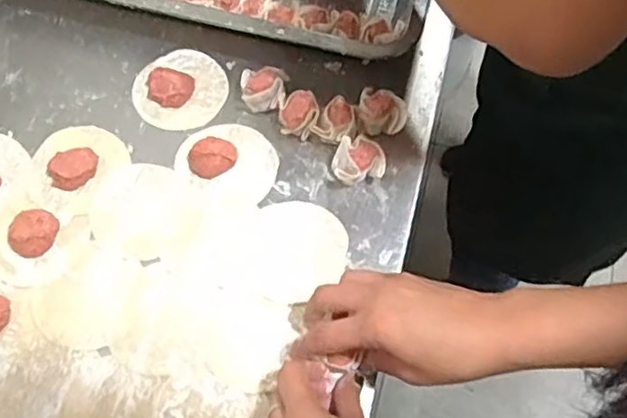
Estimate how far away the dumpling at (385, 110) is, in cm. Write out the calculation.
Opposite edges: (356, 112), (408, 113)
Physical size: about 4.5 cm
Apparent size = sqrt((408 - 356)^2 + (113 - 112)^2) = 52 px
Focal length: about 650 px
Depth = focal length * physical size / apparent size = 650 * 4.5 / 52 = 56.2 cm
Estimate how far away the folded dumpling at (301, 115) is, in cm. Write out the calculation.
Opposite edges: (299, 89), (299, 139)
Physical size: about 4.3 cm
Apparent size = 139 - 89 = 50 px
Depth = focal length * physical size / apparent size = 650 * 4.3 / 50 = 55.9 cm
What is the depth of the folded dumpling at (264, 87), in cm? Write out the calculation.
Opposite edges: (239, 82), (288, 82)
Physical size: about 4.3 cm
Apparent size = 288 - 239 = 49 px
Depth = focal length * physical size / apparent size = 650 * 4.3 / 49 = 57.0 cm
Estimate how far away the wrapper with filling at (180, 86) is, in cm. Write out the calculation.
Opposite edges: (131, 90), (229, 90)
Physical size: about 8.8 cm
Apparent size = 229 - 131 = 98 px
Depth = focal length * physical size / apparent size = 650 * 8.8 / 98 = 58.4 cm
